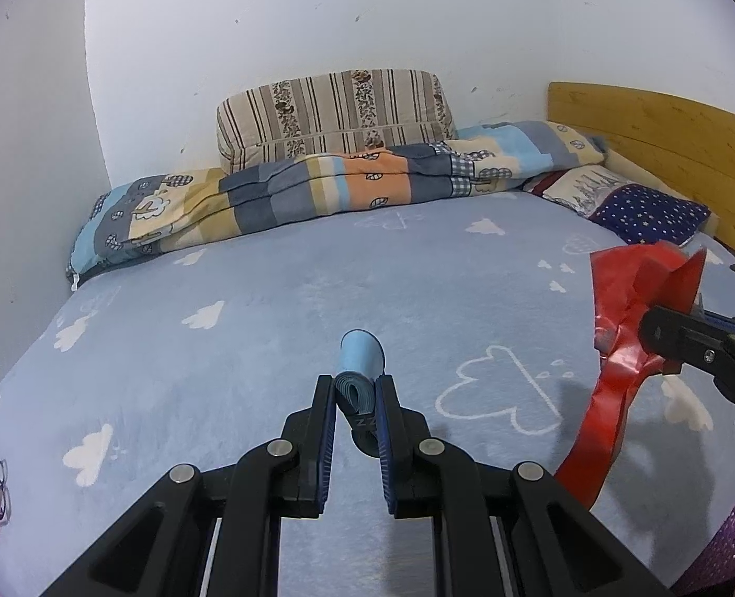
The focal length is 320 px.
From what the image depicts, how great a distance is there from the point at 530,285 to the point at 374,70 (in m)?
0.888

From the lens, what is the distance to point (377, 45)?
907 millimetres

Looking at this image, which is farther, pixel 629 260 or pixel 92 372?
pixel 92 372

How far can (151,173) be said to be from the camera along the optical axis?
977 millimetres

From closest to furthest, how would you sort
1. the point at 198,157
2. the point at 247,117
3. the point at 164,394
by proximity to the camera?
the point at 164,394 → the point at 247,117 → the point at 198,157

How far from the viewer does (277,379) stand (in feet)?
1.153

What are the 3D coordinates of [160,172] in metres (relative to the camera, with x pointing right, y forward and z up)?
(-0.793, 0.986, 0.492)

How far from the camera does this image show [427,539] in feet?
0.623

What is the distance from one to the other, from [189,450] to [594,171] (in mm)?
1141

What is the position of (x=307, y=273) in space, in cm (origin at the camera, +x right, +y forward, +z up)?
(-10.6, 56.8, 4.5)

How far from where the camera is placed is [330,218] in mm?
811

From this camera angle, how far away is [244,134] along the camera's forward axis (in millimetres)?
857

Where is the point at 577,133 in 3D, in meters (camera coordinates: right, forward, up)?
(0.718, 0.811, 0.557)

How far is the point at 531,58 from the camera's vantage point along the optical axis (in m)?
0.988

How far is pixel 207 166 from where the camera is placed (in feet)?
3.355

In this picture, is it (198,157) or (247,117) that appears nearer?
(247,117)

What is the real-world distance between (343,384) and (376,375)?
0.013 meters

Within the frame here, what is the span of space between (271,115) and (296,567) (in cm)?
107.3

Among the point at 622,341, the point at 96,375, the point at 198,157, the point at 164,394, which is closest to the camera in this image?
the point at 622,341

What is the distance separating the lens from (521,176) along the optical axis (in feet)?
2.714

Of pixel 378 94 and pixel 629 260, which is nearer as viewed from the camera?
pixel 629 260

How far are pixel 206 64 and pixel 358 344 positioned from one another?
1240 mm

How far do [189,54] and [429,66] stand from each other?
0.899m
